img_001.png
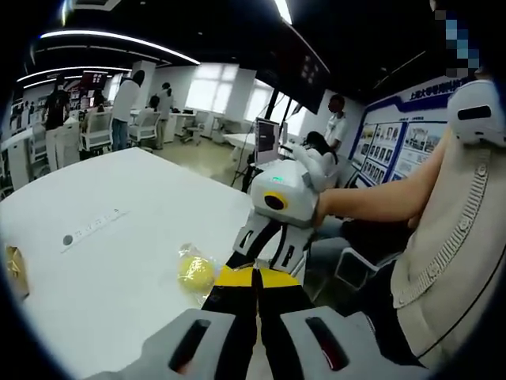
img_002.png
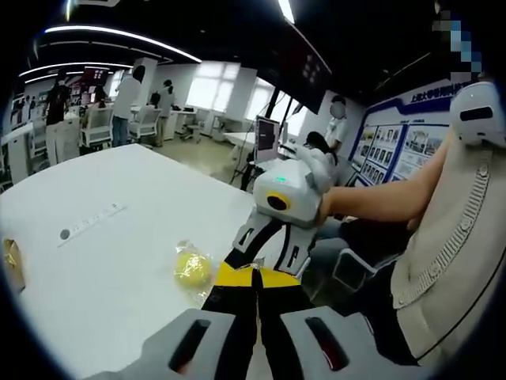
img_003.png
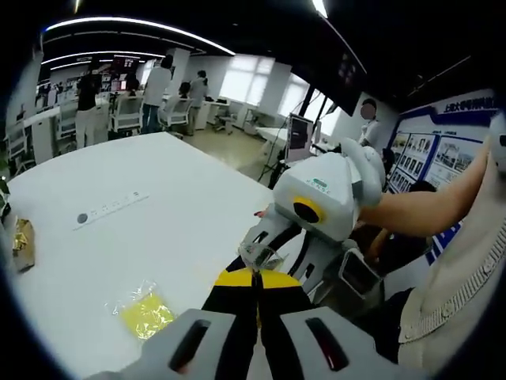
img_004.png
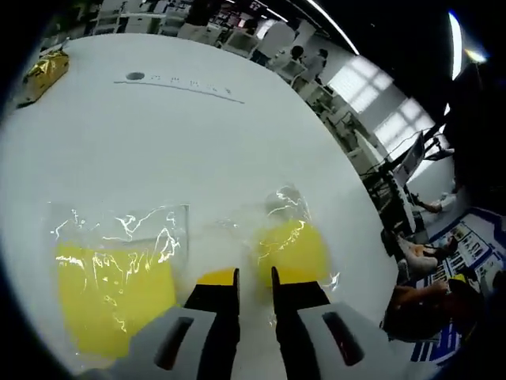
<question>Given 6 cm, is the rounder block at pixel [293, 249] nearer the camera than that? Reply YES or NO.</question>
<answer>NO</answer>
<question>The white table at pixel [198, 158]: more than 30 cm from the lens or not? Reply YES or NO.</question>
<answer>NO</answer>
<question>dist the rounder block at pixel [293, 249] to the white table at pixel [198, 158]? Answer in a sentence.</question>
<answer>The segment joining the rounder block at pixel [293, 249] and the white table at pixel [198, 158] has a length of 14.8 cm.</answer>
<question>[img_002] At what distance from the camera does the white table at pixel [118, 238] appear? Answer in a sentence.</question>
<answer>From where the picture was taken, the white table at pixel [118, 238] is about 31.7 cm away.</answer>
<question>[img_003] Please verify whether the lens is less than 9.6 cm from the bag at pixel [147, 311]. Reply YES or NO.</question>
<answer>NO</answer>
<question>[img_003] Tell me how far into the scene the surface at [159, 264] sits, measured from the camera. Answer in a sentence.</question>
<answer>The estimated depth of the surface at [159, 264] from the camera is 30.6 cm.</answer>
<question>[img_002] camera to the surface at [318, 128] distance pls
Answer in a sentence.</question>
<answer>The depth of the surface at [318, 128] is 418.7 cm.</answer>
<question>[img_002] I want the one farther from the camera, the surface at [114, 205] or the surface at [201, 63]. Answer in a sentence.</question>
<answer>Of the surface at [114, 205] and the surface at [201, 63], the one sitting further away is the surface at [201, 63].</answer>
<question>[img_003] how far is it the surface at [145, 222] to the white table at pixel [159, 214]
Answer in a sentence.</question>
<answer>The distance separating the surface at [145, 222] and the white table at pixel [159, 214] is roughly 5.4 cm.</answer>
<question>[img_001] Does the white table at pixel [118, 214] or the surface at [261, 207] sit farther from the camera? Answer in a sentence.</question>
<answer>Of the white table at pixel [118, 214] and the surface at [261, 207], the camera is farther from the white table at pixel [118, 214].</answer>
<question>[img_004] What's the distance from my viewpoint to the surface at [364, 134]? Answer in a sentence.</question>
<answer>Looking through the camera, the surface at [364, 134] is about 362.0 cm away.</answer>
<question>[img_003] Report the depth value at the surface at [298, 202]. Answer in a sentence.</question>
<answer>The z-distance from the camera to the surface at [298, 202] is 11.6 cm.</answer>
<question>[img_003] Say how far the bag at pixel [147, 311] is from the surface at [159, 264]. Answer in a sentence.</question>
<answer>The segment joining the bag at pixel [147, 311] and the surface at [159, 264] has a length of 13.5 cm.</answer>
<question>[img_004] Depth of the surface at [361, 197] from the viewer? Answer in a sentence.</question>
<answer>The photo places the surface at [361, 197] at a depth of 45.2 cm.</answer>
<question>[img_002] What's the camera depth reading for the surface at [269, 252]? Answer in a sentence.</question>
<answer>From the look of it, the surface at [269, 252] is 47.7 cm from the camera.</answer>
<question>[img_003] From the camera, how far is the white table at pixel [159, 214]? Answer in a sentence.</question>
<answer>The white table at pixel [159, 214] is at a depth of 43.0 cm.</answer>
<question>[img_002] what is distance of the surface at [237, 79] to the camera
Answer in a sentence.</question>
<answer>The z-distance from the camera to the surface at [237, 79] is 424.8 cm.</answer>
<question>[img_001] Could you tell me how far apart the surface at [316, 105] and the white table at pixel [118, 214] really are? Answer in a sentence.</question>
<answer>Taking depth into account, the surface at [316, 105] and the white table at pixel [118, 214] are 117.8 cm apart.</answer>
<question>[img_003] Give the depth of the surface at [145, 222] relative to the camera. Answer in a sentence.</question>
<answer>The surface at [145, 222] has a depth from the camera of 38.3 cm.</answer>
